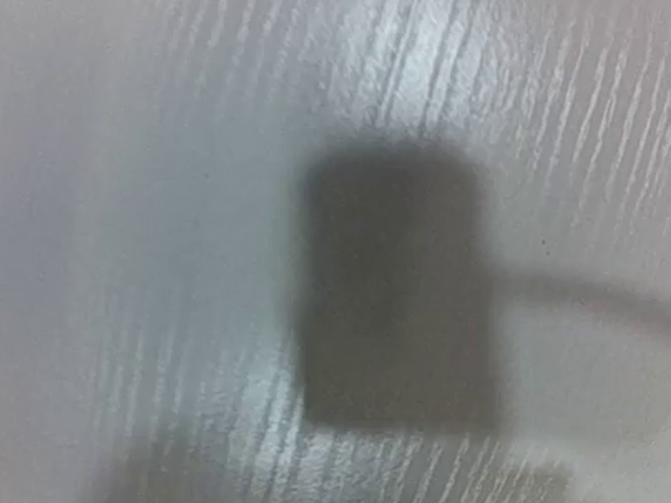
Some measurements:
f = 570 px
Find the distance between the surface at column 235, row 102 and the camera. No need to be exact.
121 mm
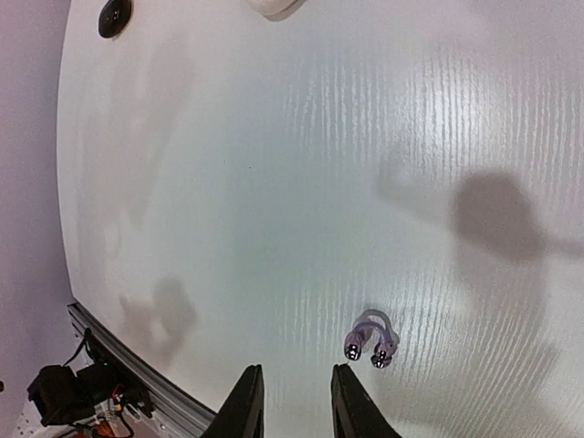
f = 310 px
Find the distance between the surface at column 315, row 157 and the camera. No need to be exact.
176 mm
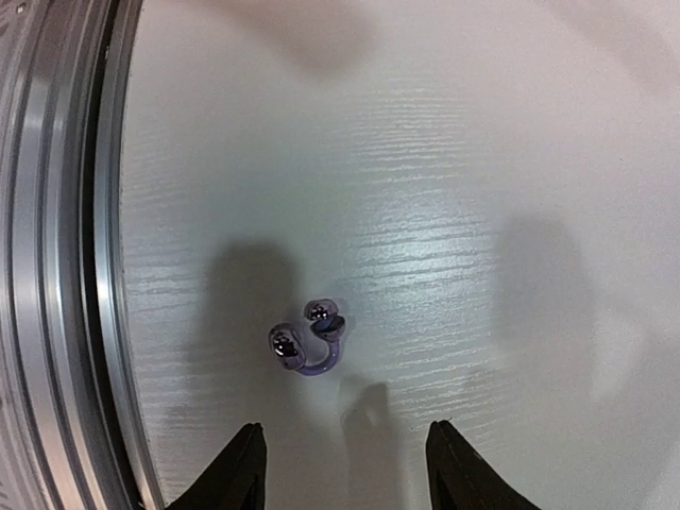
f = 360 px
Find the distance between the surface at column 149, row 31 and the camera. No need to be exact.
161 mm
